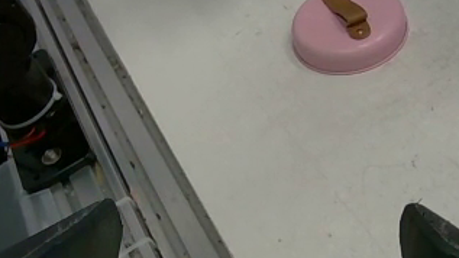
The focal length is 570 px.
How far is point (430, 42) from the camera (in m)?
0.515
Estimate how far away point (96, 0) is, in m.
0.691
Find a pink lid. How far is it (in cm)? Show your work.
Pixel: (322, 41)
Opposite edges: (293, 27), (407, 27)
Span in the image = 407 − 293 = 114 px
Actual span ≈ 10.6 cm
Depth = focal length × actual span / span in the image = 570 × 10.6 / 114 = 53.0 cm
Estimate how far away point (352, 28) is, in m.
0.508
